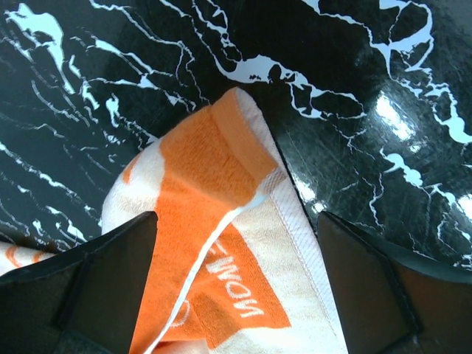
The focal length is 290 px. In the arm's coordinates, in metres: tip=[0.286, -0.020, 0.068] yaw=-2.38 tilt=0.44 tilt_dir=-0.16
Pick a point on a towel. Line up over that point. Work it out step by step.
Towel: pixel (238, 284)
Spot straight below the gripper: (247, 192)
Offset right in the picture: about -0.017 m
Offset up in the picture: about -0.121 m
Picture right, in the arm's axes = (cos(yaw), sin(yaw)) = (cos(-2.38), sin(-2.38)) = (-0.724, -0.690)
Picture up, in the arm's axes = (-sin(yaw), cos(yaw)) = (0.690, -0.724)
Move = offset right * picture right + offset up * picture up = -0.017 * (-0.724, -0.690) + (-0.121) * (0.690, -0.724) = (-0.071, 0.099) m
Target = tip + move = (0.286, -0.020) + (-0.071, 0.099) = (0.215, 0.079) m
Length of the move = sqrt((-0.071)^2 + 0.099^2) = 0.122 m
Already lined up (within 0.02 m)? 0.122 >= 0.02, so no
